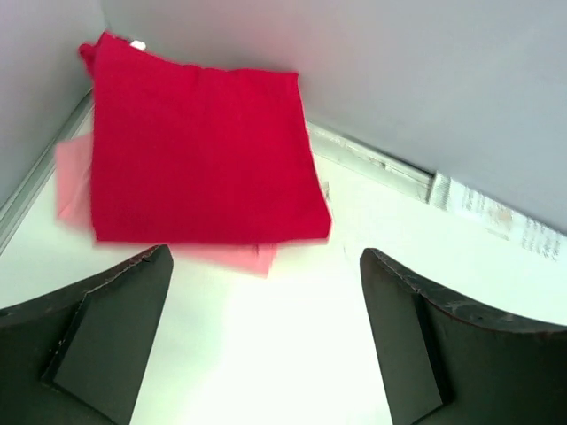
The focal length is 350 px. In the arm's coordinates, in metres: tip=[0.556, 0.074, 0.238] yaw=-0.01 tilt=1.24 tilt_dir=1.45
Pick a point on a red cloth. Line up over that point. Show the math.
Red cloth: at (204, 158)
Spot straight below the gripper: (210, 302)
Offset right in the image ≈ -0.019 m
Offset up in the image ≈ 0.132 m
Image right, in the arm's axes = (cos(yaw), sin(yaw)) = (cos(-0.01), sin(-0.01)) = (1.000, -0.010)
Image up, in the arm's axes = (-sin(yaw), cos(yaw)) = (0.010, 1.000)
Move = offset right × image right + offset up × image up = -0.019 × (1.000, -0.010) + 0.132 × (0.010, 1.000) = (-0.018, 0.132) m
New position = tip + move = (0.556, 0.074) + (-0.018, 0.132) = (0.538, 0.206) m
Length of the move = √((-0.018)² + 0.132²) = 0.133 m
Already lined up (within 0.02 m)? 0.133 ≥ 0.02, so no
